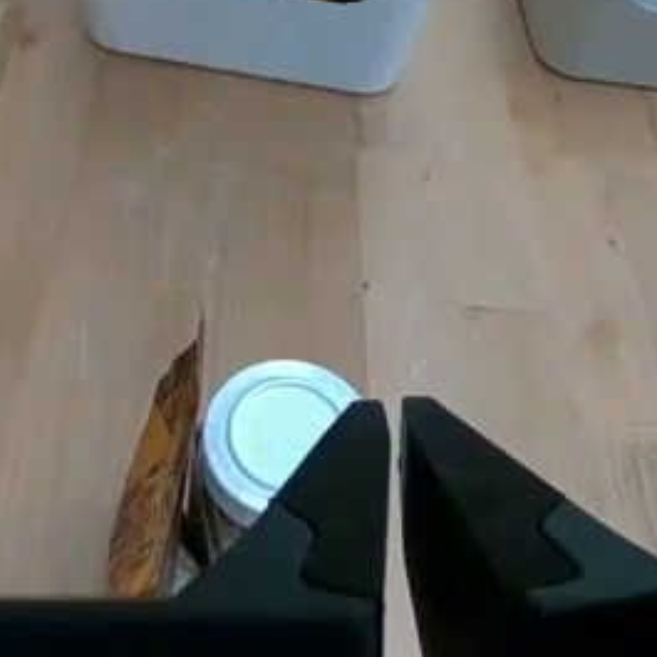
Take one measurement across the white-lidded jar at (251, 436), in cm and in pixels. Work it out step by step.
True size: about 4.5 cm
Opposite edges: (199, 501), (311, 365)
Apparent size = sqrt((311 - 199)^2 + (501 - 365)^2) = 176 px
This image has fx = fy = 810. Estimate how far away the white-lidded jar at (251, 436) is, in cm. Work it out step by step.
Distance = focal length * true size / apparent size = 810 * 4.5 / 176 = 20.7 cm
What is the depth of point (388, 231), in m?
0.40
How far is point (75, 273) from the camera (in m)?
0.35
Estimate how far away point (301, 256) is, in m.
0.38
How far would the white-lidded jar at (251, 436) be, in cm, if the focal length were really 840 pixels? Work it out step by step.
Distance = focal length * true size / apparent size = 840 * 4.5 / 176 = 21.5 cm
